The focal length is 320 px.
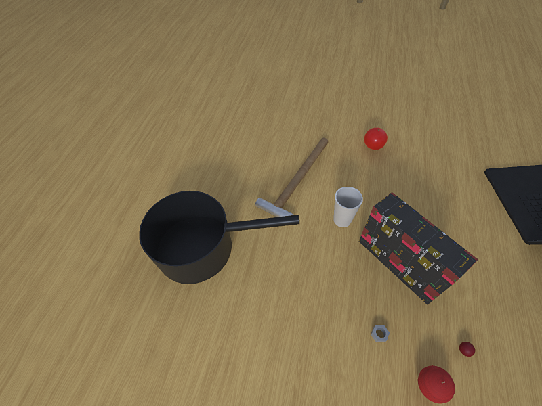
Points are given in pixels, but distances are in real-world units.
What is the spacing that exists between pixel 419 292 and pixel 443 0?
1.418 metres

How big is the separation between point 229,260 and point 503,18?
5.308 ft

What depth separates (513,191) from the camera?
893 mm

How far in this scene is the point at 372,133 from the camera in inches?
38.20

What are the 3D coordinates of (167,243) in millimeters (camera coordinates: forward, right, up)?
(841, -271, -107)

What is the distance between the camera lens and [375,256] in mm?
804

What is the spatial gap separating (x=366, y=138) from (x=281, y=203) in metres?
0.345

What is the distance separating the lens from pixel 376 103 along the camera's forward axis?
3.733 feet

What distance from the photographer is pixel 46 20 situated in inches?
60.84

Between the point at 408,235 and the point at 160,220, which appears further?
the point at 160,220

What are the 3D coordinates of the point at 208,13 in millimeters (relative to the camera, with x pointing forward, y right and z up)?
(1541, -299, 908)

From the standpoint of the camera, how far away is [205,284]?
78.0 cm

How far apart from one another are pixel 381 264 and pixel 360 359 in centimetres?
22.9

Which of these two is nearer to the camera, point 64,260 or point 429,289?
point 429,289

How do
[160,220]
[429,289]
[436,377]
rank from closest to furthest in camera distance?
[436,377]
[429,289]
[160,220]

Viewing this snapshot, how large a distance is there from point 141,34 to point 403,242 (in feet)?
4.673

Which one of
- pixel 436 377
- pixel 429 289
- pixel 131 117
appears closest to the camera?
pixel 436 377

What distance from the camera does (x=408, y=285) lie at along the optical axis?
75.5cm

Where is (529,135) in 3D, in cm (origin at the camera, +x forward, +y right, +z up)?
(102.8, 82.4, 21.5)

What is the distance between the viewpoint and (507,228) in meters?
0.843

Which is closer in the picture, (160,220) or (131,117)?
(160,220)

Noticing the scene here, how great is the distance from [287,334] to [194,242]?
32.9 cm

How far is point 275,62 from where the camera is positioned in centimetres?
129.5
